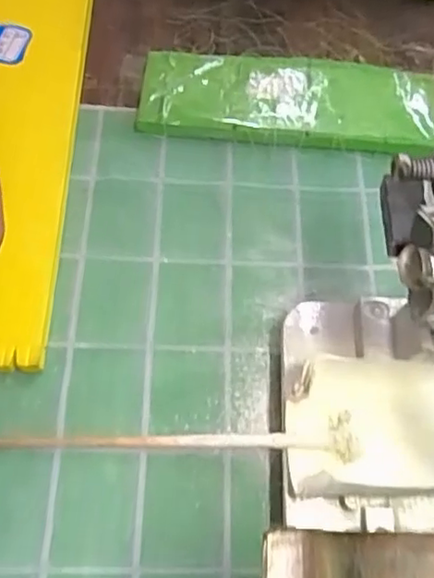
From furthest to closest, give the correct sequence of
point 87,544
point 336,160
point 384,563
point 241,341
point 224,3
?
point 224,3, point 336,160, point 241,341, point 87,544, point 384,563

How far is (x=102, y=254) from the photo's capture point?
0.330 m

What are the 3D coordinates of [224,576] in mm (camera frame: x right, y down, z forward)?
(4, 120, 281)

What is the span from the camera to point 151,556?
283 millimetres

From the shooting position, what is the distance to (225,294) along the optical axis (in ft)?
1.065

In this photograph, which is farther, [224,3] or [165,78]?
[224,3]

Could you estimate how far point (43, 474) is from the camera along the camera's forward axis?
0.288m

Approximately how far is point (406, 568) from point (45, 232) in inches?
9.76

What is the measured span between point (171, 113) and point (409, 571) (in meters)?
0.279

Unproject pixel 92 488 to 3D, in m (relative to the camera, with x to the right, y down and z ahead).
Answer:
(-0.054, 0.086, 0.288)

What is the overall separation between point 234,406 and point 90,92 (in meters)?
0.206

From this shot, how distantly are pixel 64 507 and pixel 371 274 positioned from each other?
0.617 feet

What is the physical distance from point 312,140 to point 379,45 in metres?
0.098

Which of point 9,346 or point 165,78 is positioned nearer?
point 9,346

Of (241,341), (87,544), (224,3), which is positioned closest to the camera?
(87,544)

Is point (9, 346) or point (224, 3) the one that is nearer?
point (9, 346)

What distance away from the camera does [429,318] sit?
201 mm

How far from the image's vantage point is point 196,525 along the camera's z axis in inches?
11.35

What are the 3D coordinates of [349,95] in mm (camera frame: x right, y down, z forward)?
(79, -116, 357)

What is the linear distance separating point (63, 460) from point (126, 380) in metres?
0.044

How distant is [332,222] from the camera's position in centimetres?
34.5

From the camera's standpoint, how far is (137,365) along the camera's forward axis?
1.015 ft

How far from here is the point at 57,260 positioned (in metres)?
0.319
